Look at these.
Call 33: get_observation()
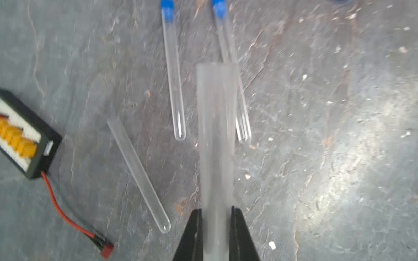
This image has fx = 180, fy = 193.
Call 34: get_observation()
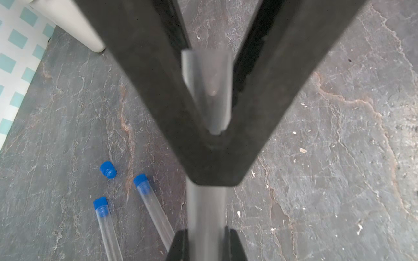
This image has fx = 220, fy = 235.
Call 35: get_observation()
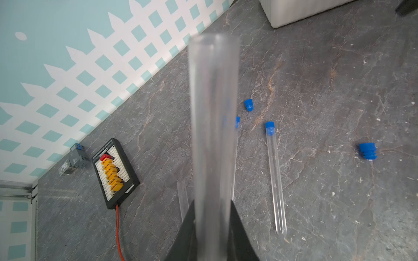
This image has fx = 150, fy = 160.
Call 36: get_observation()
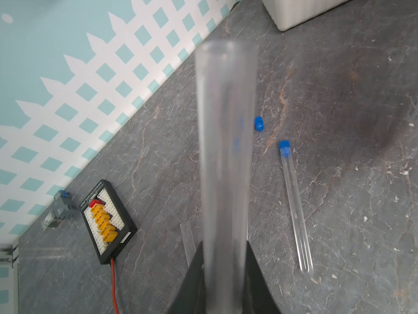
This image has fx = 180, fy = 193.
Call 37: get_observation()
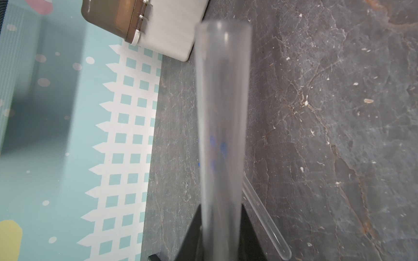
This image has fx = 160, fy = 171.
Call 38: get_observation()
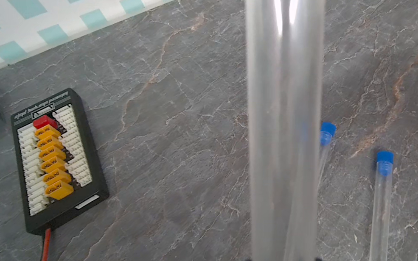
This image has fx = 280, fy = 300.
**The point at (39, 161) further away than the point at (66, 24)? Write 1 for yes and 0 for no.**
0

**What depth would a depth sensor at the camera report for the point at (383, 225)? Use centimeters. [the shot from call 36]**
18.0 centimeters

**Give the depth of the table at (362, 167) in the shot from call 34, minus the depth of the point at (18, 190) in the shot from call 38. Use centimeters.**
-15.7 centimeters

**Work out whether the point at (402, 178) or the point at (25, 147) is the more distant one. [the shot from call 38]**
The point at (25, 147)

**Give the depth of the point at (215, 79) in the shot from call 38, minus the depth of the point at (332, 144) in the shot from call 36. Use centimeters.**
13.1 centimeters

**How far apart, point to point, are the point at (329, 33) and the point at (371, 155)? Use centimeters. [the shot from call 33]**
12.2 centimeters

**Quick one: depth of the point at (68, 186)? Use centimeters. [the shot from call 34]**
32.5 centimeters

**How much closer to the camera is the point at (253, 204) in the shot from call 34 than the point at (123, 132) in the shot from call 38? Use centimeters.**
13.9 centimeters

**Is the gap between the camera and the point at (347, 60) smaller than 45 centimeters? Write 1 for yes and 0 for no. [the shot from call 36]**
1

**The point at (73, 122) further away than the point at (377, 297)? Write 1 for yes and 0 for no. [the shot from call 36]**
1

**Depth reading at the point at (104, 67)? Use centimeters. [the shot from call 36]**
42.0 centimeters

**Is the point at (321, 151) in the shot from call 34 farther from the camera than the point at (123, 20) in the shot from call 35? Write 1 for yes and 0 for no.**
0

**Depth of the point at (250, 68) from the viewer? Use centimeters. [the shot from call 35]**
34.6 centimeters

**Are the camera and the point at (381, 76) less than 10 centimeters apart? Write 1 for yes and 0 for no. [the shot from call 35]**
0

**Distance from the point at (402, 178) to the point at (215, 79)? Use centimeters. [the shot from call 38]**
24.0 centimeters

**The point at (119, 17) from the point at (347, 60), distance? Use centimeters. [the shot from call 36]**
46.1 centimeters

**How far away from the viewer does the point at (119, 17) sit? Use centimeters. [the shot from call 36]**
39.0 centimeters

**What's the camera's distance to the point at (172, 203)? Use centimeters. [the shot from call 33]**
22.4 centimeters

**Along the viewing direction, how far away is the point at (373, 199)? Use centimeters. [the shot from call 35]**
18.8 centimeters

